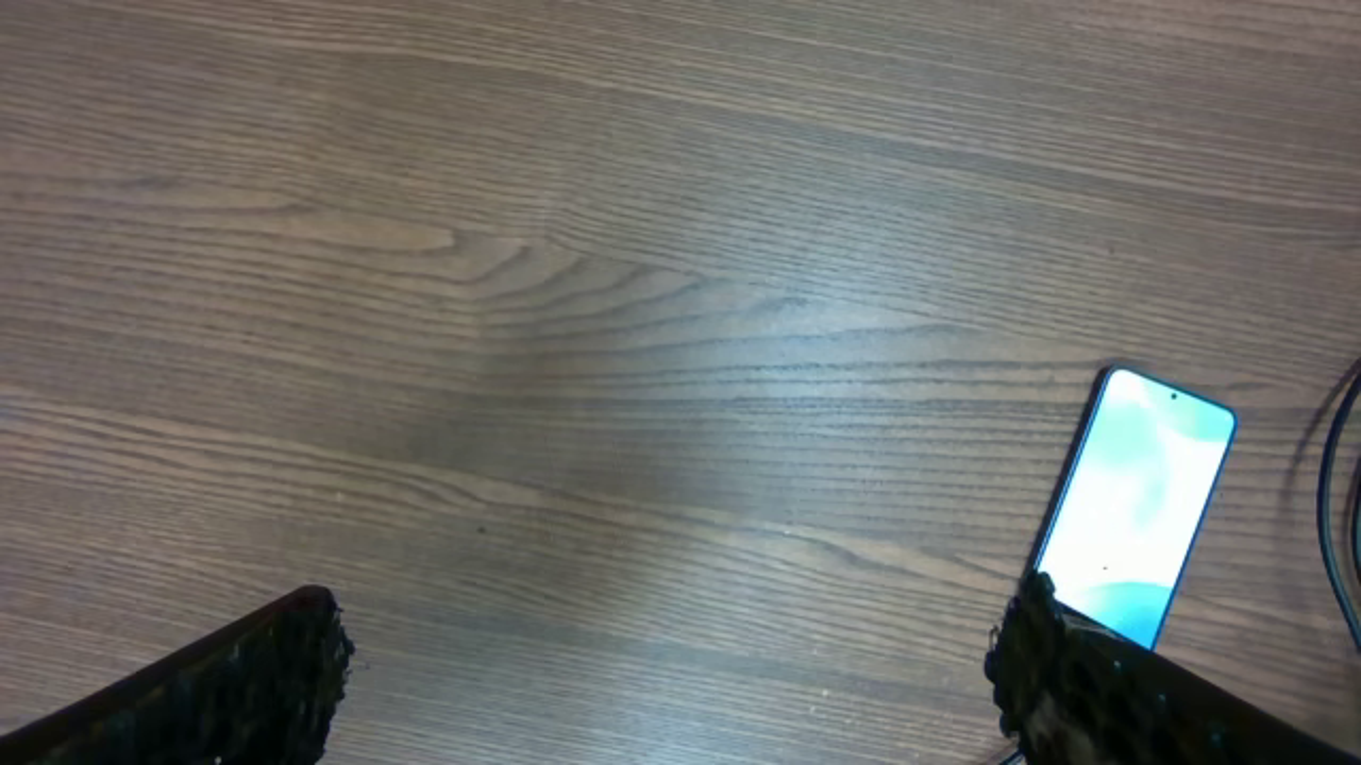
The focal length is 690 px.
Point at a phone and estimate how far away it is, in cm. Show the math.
Location: (1155, 438)
Edges: (1064, 480), (1197, 530)
Size in pixels = sqrt((1197 - 1064)**2 + (530 - 480)**2) = 142 px
Real size ~ 7.7 cm
Depth = focal length * real size / size in pixels = 690 * 7.7 / 142 = 37.4 cm
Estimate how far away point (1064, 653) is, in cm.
8.4
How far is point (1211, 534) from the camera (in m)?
0.371
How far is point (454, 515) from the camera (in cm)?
35.8
